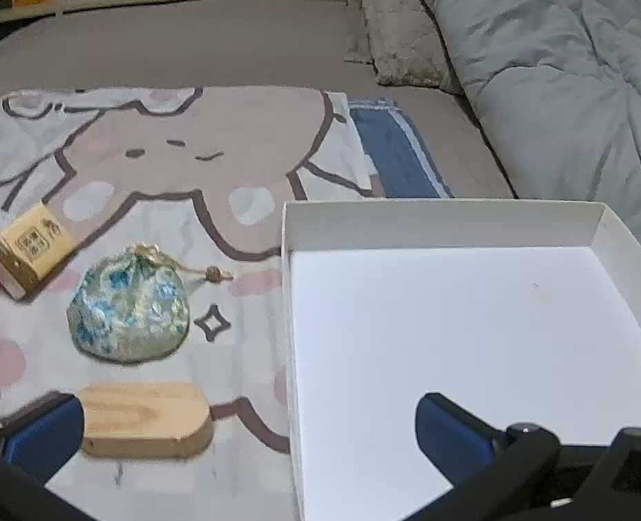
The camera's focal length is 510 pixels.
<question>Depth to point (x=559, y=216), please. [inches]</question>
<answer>Estimated at 17.5 inches.</answer>
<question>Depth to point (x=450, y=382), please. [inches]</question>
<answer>Estimated at 13.5 inches.</answer>
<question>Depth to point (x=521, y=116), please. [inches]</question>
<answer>Estimated at 22.5 inches.</answer>
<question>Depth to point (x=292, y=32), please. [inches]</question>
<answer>Estimated at 36.5 inches.</answer>
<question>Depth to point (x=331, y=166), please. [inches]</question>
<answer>Estimated at 20.9 inches.</answer>
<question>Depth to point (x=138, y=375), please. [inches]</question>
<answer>Estimated at 13.2 inches.</answer>
